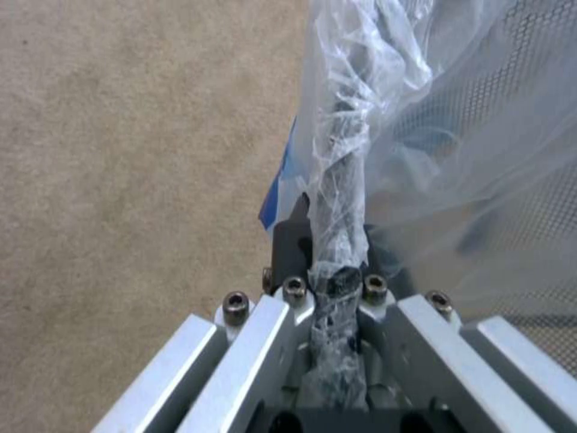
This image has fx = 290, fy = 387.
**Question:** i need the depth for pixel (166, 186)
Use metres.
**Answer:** 0.463 m

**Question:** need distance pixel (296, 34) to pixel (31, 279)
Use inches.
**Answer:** 23.7 in

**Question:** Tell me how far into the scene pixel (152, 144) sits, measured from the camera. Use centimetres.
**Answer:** 47.7 cm

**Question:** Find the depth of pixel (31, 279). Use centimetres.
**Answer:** 36.5 cm

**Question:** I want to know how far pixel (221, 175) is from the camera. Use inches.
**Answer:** 19.8 in

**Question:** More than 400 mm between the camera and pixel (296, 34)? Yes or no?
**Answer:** Yes

